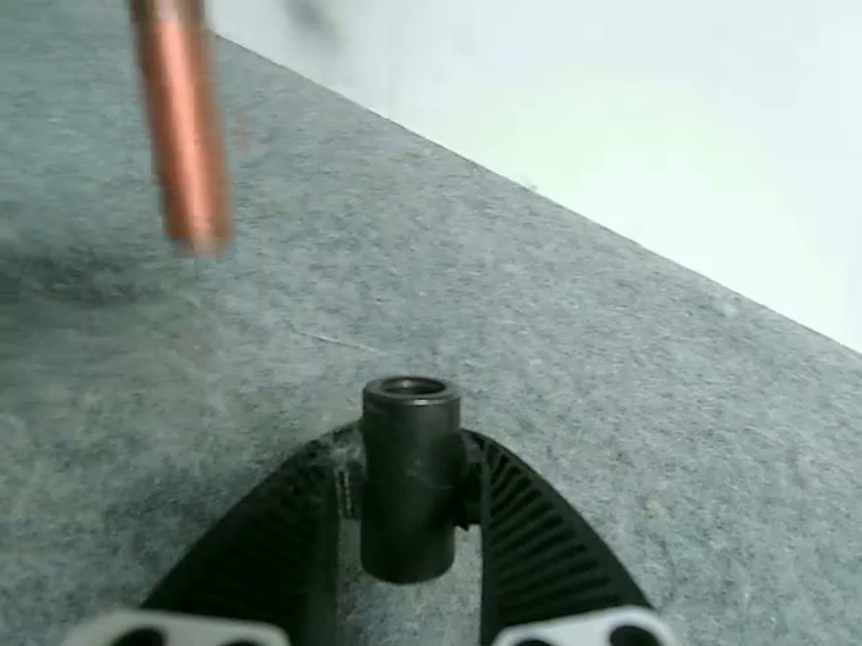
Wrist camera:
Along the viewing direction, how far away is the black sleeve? 11.2 cm
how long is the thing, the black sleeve 3.9 cm
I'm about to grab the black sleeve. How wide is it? 2.0 cm
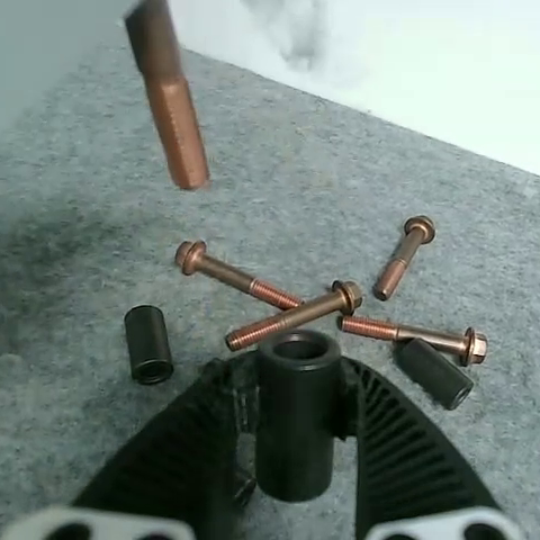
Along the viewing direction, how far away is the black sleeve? 11.6 cm
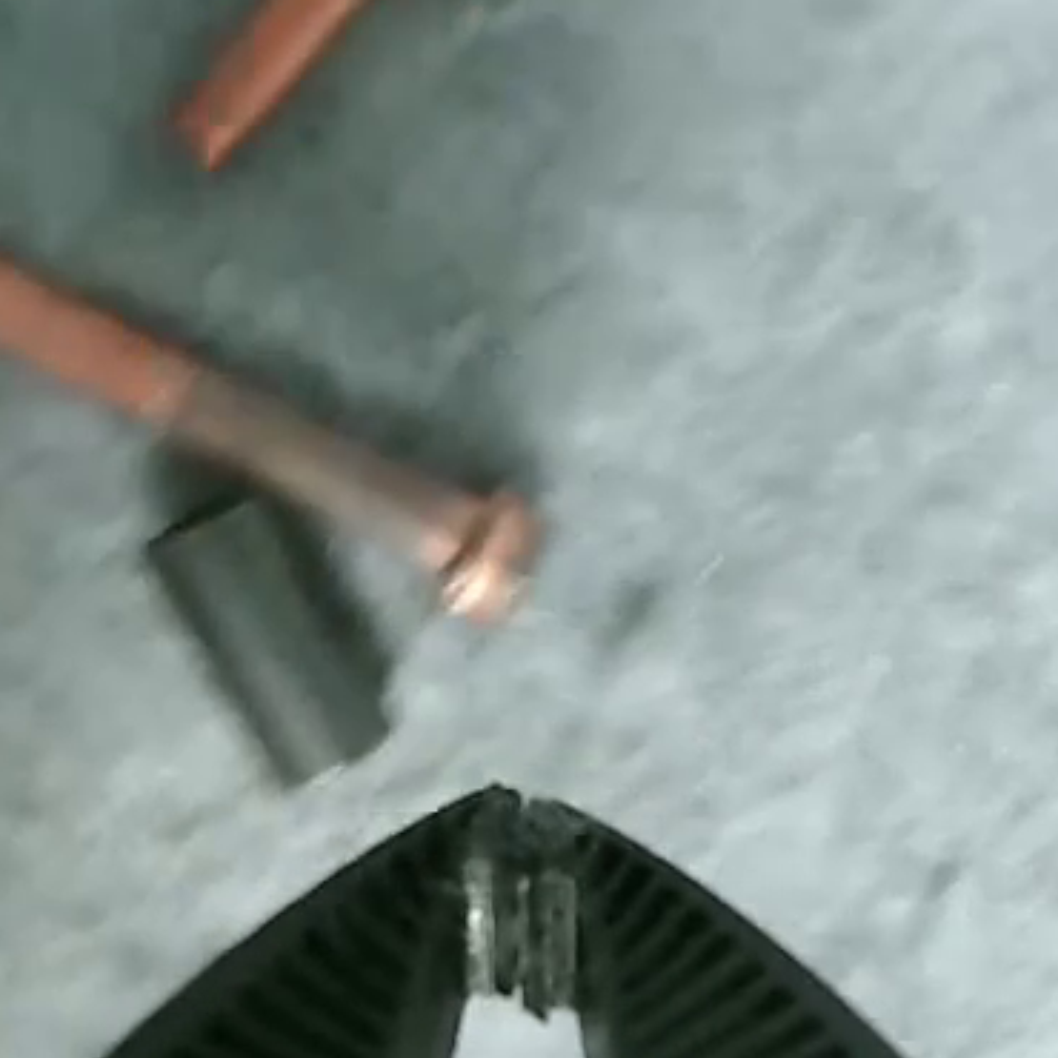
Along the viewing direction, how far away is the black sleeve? 15.1 cm
